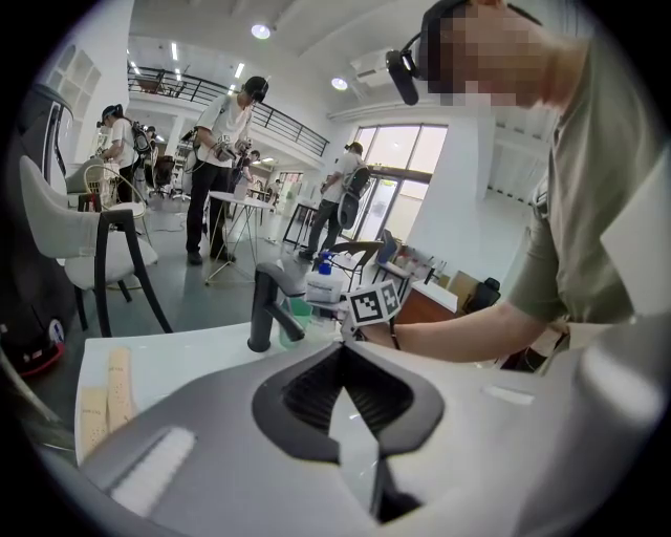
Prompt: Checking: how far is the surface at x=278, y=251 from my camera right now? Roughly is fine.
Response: 2.1 metres

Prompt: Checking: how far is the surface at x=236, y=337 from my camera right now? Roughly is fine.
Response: 0.3 metres

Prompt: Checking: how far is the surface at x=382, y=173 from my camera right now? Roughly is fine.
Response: 4.1 metres

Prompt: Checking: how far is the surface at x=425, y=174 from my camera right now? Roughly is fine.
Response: 3.4 metres

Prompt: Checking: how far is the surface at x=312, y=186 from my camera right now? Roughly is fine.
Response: 5.5 metres

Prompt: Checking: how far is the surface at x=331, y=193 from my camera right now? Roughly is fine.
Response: 1.8 metres

